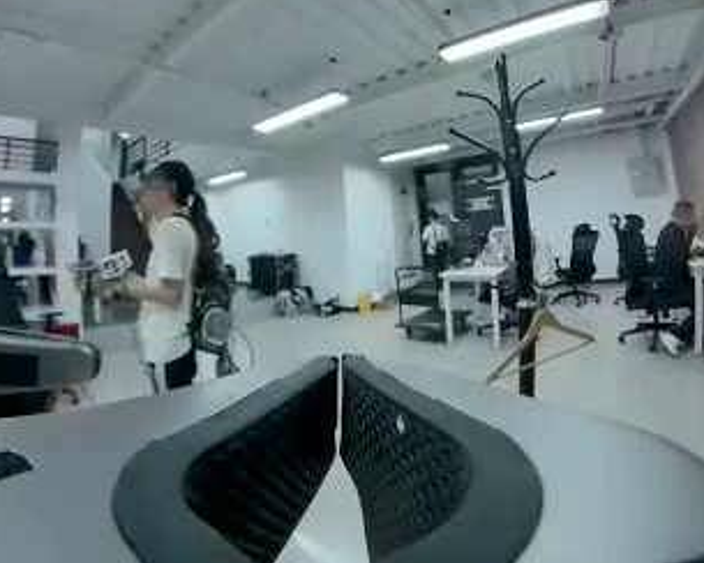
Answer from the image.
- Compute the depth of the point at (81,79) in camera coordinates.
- About 2.54 m.
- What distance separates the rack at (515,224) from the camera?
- About 1.00 m.
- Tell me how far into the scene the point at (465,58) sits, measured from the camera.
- About 2.71 m.
